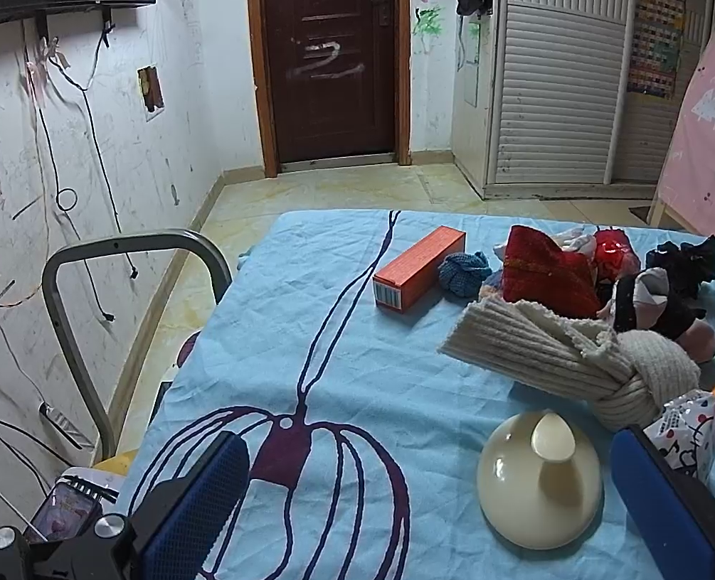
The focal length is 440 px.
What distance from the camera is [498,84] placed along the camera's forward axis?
1821 mm

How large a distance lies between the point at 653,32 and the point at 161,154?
250.6 centimetres

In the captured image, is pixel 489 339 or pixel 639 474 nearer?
pixel 639 474

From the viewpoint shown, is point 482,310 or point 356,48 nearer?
point 482,310

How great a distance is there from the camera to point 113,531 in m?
0.065

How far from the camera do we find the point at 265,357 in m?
0.275

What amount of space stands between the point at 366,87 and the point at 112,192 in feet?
5.627

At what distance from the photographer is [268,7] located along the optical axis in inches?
82.95

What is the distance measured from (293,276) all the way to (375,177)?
226.2 cm

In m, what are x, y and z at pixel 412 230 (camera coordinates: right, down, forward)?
(0.050, -0.054, 0.393)

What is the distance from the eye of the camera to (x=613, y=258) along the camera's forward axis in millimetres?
252

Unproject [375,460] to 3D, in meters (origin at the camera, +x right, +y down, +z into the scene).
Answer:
(0.008, 0.085, 0.208)

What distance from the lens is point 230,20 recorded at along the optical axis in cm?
207.2

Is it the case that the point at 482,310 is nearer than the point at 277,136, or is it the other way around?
the point at 482,310

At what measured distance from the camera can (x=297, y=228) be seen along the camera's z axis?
410mm

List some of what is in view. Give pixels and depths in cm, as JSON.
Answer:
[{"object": "cream funnel-shaped lid", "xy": [541, 486], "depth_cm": 16.8}, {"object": "grey metal chair", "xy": [134, 243], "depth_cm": 47.9}, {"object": "knotted beige knit cloth", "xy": [566, 362], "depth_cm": 18.9}, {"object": "blue tablecloth", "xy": [353, 369], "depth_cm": 26.2}, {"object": "orange box", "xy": [418, 269], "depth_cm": 30.3}, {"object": "red packet", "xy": [613, 252], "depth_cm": 25.3}]

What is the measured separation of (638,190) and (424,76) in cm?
144.5

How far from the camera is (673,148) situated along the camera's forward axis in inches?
57.05
